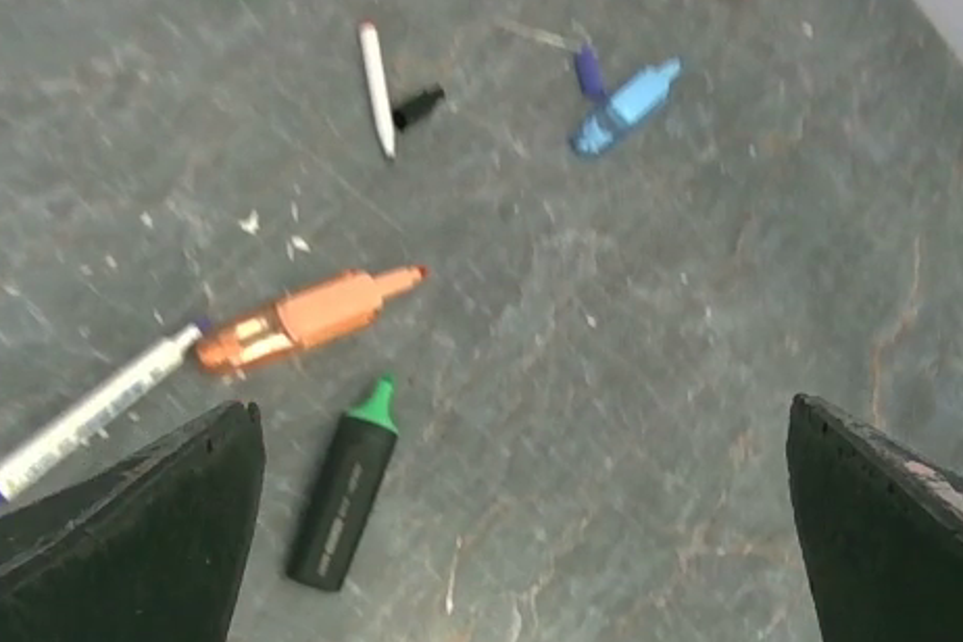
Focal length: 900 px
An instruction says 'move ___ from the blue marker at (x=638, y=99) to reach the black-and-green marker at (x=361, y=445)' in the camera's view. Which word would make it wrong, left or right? Right
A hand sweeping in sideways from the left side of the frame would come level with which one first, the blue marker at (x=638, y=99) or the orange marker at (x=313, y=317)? The orange marker
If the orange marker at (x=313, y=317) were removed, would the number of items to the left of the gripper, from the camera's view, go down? Yes
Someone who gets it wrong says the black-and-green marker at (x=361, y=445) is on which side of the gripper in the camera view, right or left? Right
